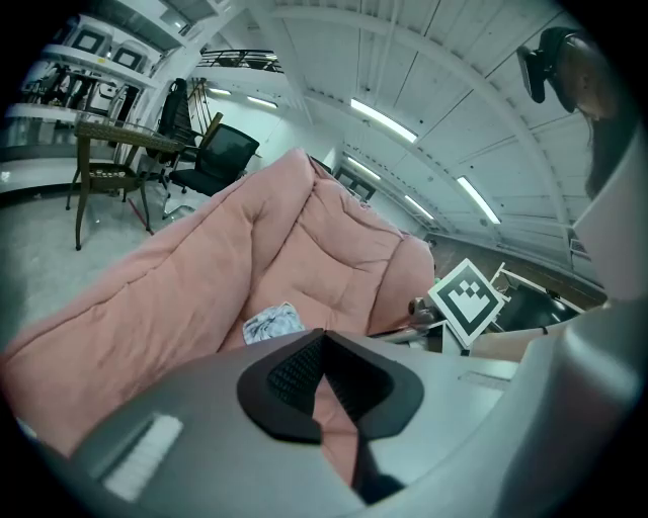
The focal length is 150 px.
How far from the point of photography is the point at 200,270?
0.174 meters

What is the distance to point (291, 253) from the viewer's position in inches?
16.24

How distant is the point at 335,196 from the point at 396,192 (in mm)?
5250

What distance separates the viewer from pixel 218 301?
0.190 metres

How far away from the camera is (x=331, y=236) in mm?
460

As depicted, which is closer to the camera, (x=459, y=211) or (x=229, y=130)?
(x=229, y=130)

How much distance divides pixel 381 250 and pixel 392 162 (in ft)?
14.789

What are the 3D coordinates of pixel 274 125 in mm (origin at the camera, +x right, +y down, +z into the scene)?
(-1461, -3957, 3655)

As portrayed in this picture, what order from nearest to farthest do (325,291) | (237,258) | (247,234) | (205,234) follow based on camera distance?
(205,234) < (237,258) < (247,234) < (325,291)

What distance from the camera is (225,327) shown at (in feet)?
0.683

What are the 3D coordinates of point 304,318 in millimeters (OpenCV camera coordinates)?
(-53, 166, 399)

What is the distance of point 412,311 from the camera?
0.181m

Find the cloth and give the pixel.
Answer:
(270,322)

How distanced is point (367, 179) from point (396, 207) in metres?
1.424

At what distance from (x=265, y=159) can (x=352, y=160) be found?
9.031 feet

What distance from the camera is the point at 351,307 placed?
44.6cm

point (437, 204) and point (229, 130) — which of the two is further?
point (437, 204)

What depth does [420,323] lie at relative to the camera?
0.480 feet
